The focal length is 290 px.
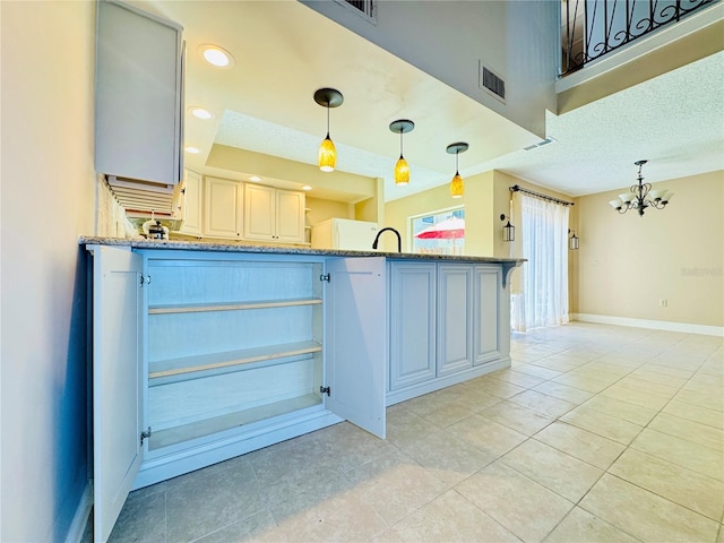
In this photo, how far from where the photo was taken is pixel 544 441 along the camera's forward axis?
1.63 metres

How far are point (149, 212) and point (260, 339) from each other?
4.34 feet

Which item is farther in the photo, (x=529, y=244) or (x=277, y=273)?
(x=529, y=244)

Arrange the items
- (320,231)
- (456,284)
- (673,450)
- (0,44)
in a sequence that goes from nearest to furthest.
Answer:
1. (0,44)
2. (673,450)
3. (456,284)
4. (320,231)

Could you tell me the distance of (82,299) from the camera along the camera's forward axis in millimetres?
1138

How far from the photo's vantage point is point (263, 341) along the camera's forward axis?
70.2 inches

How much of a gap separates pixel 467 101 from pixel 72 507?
305 centimetres

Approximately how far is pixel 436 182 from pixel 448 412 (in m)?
4.39

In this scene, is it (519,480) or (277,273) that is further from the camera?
(277,273)

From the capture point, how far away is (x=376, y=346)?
1.48 metres

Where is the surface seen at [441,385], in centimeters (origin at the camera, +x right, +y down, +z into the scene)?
(65, 93, 237)

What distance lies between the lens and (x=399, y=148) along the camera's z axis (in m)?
3.00

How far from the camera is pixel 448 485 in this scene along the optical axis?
1.29 metres

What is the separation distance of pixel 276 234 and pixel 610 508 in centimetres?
408

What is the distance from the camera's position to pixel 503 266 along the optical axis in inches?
111

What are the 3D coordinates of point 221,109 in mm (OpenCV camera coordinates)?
(-1100, -1268, 2271)

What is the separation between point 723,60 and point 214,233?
5.00 meters

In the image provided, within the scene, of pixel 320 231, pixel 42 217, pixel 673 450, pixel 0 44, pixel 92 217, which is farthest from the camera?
pixel 320 231

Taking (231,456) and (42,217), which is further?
(231,456)

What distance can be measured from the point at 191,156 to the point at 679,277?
7482 millimetres

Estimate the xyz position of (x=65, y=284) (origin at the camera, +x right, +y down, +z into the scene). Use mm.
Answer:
(-994, 44, 974)

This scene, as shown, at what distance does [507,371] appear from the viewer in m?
2.80

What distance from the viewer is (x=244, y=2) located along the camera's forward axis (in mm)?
1402
